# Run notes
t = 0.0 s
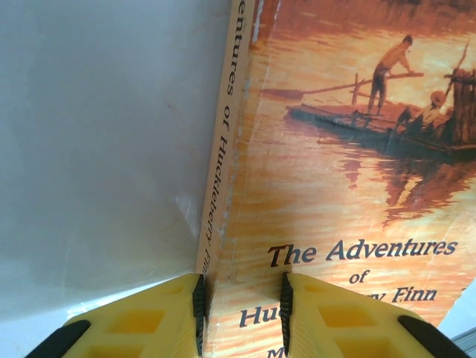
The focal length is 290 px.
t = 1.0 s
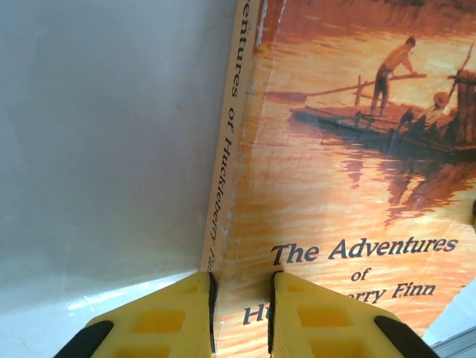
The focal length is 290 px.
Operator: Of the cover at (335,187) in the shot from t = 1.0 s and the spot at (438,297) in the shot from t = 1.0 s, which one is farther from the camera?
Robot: The spot at (438,297) in the shot from t = 1.0 s.
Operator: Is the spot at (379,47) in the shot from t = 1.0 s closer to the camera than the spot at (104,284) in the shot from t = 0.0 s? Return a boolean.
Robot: True
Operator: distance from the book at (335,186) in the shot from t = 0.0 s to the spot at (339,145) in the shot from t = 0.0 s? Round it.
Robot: 1 cm.
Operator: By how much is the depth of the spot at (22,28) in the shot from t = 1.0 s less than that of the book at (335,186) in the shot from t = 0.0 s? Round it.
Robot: 2 cm.
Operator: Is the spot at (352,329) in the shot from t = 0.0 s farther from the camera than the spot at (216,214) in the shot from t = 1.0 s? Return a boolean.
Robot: False
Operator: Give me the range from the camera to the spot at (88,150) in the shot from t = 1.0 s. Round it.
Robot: 7 cm.
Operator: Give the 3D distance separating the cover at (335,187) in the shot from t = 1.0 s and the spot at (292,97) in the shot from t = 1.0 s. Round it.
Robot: 3 cm.
